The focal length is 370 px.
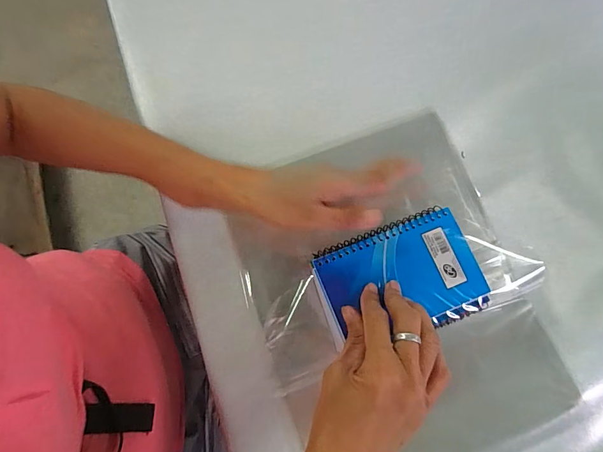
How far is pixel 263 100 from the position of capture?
16.16 inches

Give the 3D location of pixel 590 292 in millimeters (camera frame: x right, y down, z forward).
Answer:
(287, 66, 370)

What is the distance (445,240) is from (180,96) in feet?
1.017

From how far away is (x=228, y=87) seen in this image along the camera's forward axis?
41.3cm

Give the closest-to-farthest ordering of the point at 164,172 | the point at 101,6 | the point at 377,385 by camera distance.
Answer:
1. the point at 377,385
2. the point at 164,172
3. the point at 101,6

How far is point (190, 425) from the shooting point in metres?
0.460

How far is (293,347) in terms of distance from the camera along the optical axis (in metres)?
0.358

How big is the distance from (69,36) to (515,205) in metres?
1.652

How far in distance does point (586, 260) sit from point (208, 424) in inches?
18.33

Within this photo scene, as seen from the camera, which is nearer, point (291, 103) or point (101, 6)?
point (291, 103)

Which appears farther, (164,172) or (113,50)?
(113,50)

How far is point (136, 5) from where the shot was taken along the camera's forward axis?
0.443m

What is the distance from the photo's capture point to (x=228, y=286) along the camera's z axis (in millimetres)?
370

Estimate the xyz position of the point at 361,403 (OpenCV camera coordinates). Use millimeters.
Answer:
(37, 110, 235)

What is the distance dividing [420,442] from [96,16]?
167.4 centimetres

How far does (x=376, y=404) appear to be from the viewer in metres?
0.230

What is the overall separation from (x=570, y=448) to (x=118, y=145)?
1.562 ft

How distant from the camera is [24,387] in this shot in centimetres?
23.5

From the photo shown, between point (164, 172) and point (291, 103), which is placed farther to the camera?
point (291, 103)

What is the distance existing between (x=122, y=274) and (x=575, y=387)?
19.72 inches

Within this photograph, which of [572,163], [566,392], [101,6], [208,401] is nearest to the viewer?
[566,392]

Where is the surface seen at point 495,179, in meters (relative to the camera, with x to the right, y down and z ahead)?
(0.211, -0.051, 0.404)

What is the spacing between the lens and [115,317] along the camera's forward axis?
1.343 ft
